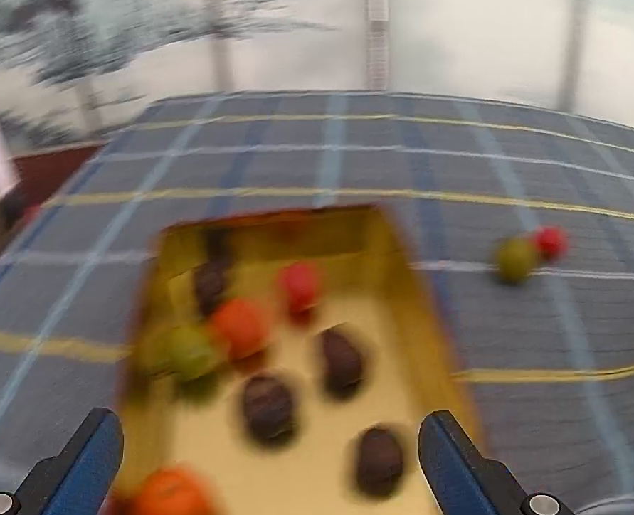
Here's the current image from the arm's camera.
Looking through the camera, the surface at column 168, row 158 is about 527 mm away.
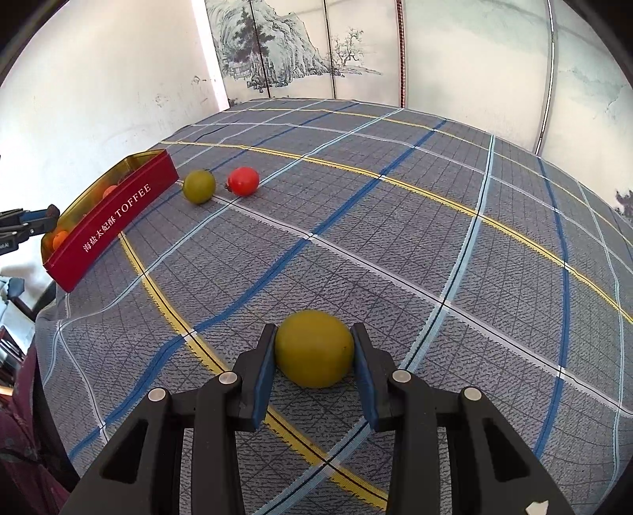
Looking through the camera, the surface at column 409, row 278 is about 148 mm away.
